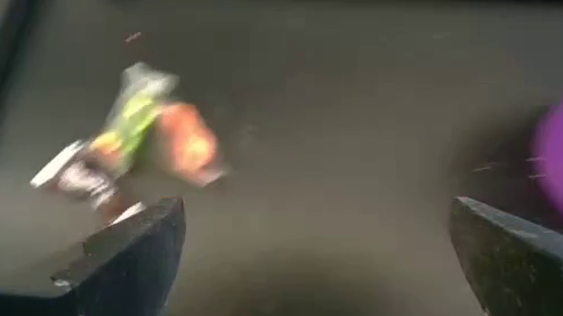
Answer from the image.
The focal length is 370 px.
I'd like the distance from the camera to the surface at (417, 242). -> 0.231 metres.
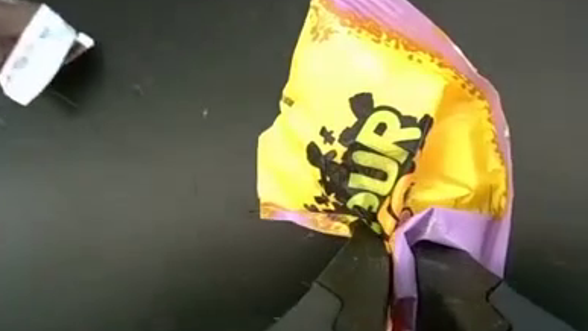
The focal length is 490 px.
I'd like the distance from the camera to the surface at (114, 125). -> 0.148 metres.
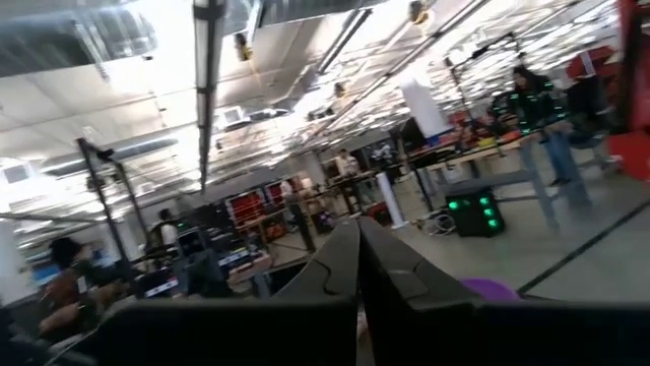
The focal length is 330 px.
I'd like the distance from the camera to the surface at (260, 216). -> 4.629 metres.
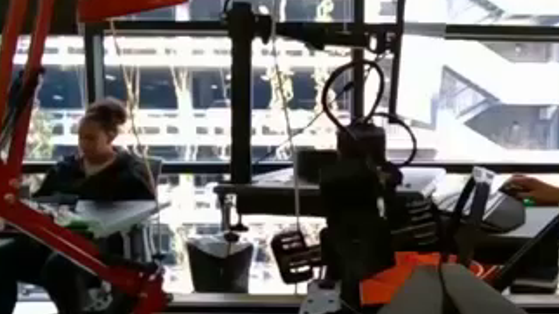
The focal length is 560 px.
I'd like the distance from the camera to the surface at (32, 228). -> 0.557 metres.
